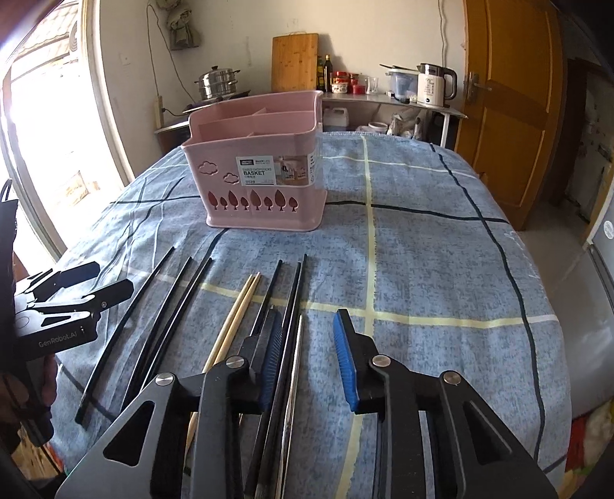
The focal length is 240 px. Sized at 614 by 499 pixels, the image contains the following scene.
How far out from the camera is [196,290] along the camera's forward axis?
0.685 ft

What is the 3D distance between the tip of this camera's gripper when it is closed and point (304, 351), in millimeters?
45

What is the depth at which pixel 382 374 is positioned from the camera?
0.069 meters

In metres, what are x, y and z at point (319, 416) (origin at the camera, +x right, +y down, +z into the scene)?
(0.009, 0.102, 0.127)

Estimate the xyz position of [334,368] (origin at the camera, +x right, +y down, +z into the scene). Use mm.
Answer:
(20, 76, 150)

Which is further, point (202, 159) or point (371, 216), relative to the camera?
point (371, 216)

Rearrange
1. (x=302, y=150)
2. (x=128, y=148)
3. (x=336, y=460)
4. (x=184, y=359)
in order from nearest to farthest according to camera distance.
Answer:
(x=336, y=460)
(x=184, y=359)
(x=302, y=150)
(x=128, y=148)

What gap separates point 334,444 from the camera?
11.2 cm

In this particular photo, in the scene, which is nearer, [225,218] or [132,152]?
[225,218]

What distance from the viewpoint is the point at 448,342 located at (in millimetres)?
152

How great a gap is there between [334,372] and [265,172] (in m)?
0.188

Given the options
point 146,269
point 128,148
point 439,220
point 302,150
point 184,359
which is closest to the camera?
point 184,359

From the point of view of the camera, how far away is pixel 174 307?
0.196 m

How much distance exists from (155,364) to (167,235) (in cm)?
17.4

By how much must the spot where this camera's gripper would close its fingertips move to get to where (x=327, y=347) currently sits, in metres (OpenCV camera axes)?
(0.015, 0.028, 0.032)

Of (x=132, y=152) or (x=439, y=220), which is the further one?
(x=132, y=152)

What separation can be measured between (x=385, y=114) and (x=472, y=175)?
49.29 inches

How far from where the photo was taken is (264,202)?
251mm

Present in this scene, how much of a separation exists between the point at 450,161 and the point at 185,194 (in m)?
0.512

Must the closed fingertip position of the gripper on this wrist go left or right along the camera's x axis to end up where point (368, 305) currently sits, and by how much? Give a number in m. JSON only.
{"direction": "right", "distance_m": 0.050}

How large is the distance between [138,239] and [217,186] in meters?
0.150

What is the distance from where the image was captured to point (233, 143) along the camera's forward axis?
20.0cm

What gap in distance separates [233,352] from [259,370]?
0.348ft

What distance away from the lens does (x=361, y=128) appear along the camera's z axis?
1332mm

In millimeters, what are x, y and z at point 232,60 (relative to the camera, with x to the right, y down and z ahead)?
(-523, -1416, 1191)

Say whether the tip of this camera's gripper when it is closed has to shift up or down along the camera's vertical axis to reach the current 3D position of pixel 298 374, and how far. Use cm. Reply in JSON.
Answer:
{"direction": "down", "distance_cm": 4.4}

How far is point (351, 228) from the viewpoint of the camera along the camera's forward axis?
254mm
